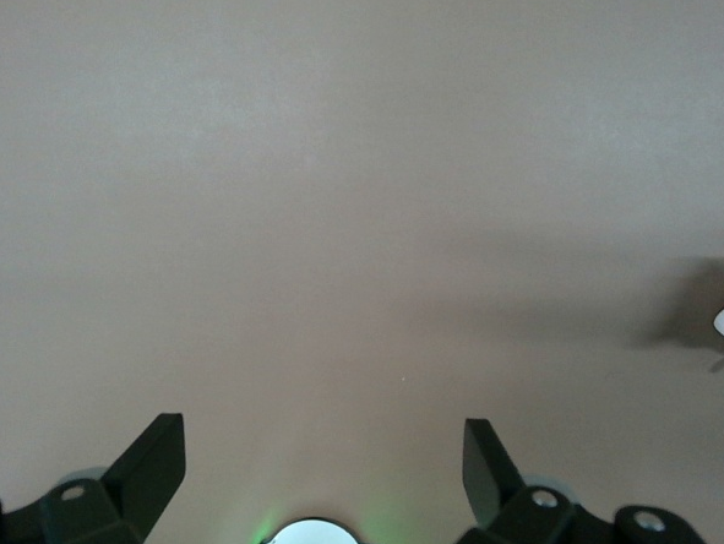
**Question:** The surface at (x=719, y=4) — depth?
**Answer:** 53.8 cm.

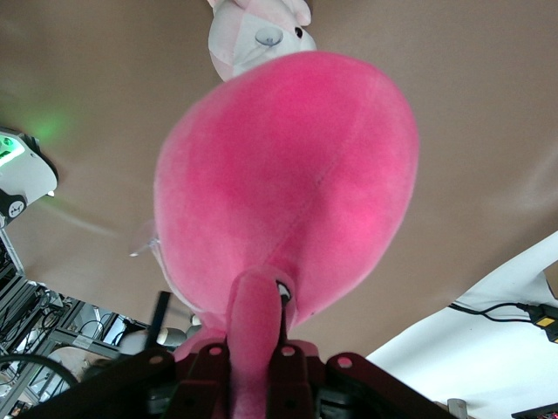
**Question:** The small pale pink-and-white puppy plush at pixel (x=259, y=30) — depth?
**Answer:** 32.4 cm.

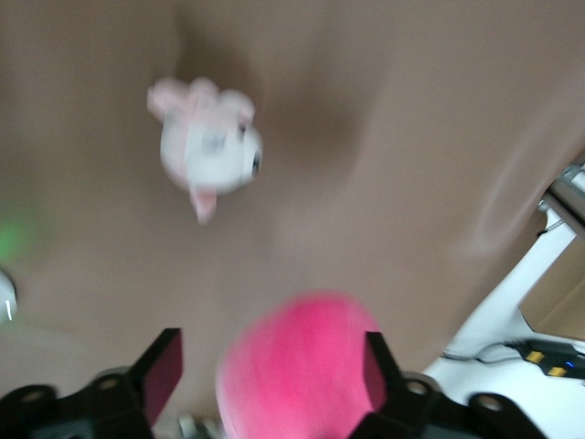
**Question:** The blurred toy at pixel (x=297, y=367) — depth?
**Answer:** 19.3 cm.

